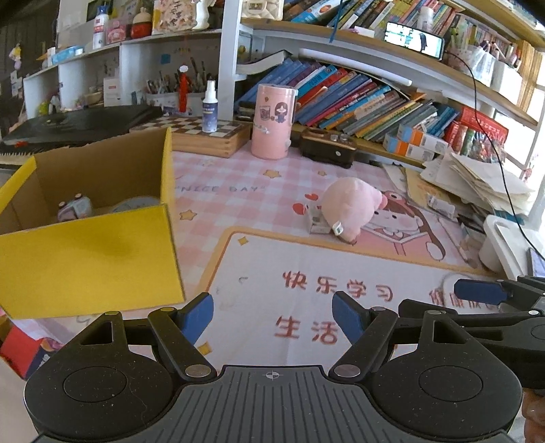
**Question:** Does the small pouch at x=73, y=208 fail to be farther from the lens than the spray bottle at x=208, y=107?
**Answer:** yes

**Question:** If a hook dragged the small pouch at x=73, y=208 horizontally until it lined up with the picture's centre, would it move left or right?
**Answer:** right

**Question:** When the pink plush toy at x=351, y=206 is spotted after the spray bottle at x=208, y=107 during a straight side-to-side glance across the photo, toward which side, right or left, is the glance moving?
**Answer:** right

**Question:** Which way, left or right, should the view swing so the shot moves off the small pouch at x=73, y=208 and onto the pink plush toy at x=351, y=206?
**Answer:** right

